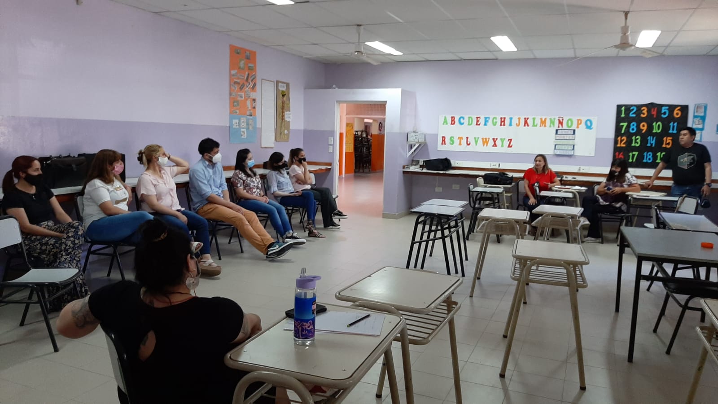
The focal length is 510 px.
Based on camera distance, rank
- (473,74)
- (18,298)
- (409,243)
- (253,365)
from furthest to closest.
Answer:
(473,74) > (409,243) > (18,298) > (253,365)

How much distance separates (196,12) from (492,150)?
529 centimetres

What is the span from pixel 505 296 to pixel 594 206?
3271 mm

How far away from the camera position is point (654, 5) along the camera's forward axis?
15.9 feet

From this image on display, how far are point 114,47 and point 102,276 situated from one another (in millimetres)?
2450

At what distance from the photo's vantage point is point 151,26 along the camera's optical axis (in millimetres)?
5867

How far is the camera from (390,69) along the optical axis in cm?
930

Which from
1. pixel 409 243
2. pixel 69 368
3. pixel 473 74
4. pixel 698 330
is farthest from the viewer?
pixel 473 74

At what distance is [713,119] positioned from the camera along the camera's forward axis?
7535 millimetres

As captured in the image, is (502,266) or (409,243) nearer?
(502,266)

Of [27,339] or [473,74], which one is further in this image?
[473,74]

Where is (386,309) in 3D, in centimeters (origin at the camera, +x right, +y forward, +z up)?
(11, 204, -43)

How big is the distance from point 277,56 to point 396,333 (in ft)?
23.8

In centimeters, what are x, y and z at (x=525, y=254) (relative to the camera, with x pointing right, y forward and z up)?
(98, 299, -31)

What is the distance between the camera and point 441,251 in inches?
239

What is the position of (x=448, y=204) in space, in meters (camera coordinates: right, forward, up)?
(0.92, 5.18, -0.03)

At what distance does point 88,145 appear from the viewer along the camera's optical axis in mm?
5203

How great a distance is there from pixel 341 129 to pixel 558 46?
8.48 meters

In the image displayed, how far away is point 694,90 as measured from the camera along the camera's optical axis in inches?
298

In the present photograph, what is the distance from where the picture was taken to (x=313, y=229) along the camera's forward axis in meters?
6.83

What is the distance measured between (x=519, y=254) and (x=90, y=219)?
11.5 feet

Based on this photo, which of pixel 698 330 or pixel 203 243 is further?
pixel 203 243

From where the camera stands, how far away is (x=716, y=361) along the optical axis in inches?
84.0
